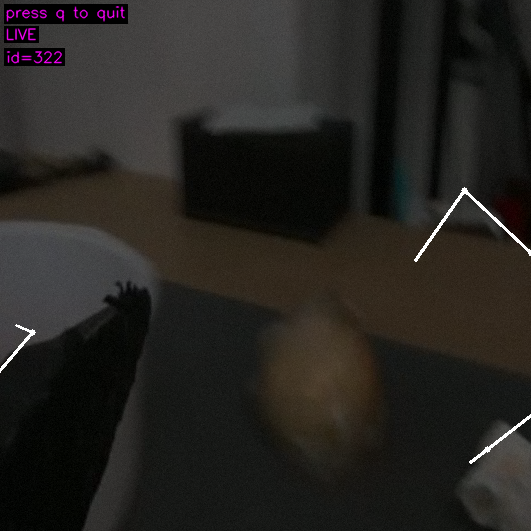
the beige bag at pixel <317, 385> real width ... 3.3 inches
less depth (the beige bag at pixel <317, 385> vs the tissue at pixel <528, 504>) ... the tissue
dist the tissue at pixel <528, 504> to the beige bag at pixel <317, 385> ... 5.3 inches
